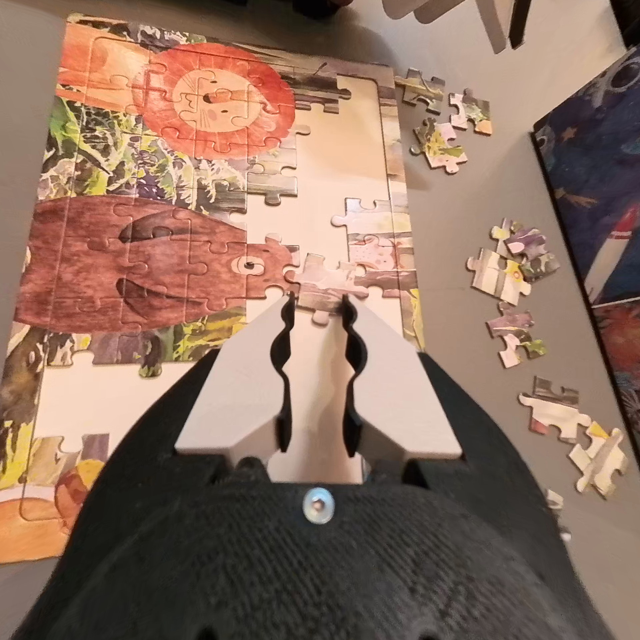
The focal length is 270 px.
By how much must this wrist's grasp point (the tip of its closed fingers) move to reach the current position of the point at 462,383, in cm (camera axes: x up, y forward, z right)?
(-5.3, 1.1, 8.7)

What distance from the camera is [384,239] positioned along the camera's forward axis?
0.175 m

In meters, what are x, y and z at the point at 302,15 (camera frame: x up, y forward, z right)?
(0.230, 0.203, -0.013)

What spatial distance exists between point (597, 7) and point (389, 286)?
38.6cm

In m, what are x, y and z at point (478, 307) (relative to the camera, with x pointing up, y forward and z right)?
(0.008, 0.177, 0.104)

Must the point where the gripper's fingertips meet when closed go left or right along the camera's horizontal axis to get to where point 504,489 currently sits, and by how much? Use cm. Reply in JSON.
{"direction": "right", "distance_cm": 3.8}

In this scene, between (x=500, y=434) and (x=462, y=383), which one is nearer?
(x=500, y=434)

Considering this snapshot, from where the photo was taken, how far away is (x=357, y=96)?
197mm

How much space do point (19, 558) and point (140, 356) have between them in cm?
9.3

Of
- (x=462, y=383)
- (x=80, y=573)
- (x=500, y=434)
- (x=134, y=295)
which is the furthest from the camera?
(x=462, y=383)

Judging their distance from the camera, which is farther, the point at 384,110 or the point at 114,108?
the point at 384,110

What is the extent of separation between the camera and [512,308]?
181 millimetres

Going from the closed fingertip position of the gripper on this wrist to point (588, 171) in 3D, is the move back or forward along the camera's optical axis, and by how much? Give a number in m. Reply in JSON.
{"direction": "forward", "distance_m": 0.033}

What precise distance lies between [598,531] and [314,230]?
0.808 ft

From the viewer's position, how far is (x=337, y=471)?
0.142 metres

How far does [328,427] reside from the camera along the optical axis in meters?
0.146

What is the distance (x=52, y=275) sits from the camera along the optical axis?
139 millimetres

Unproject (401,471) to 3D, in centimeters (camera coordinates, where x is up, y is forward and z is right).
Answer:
(-3.5, 6.1, 1.9)

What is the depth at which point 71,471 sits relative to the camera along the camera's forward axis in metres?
0.123

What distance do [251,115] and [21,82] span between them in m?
0.131

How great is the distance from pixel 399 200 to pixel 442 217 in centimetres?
3.3

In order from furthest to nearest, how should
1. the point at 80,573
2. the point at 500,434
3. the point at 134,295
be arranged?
the point at 134,295
the point at 500,434
the point at 80,573

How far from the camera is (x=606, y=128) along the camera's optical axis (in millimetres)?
178

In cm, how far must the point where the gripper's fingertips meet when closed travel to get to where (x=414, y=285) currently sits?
6.4

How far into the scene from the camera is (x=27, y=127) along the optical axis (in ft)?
0.500

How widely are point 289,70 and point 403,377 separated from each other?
22.8 centimetres

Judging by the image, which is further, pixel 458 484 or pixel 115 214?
pixel 115 214
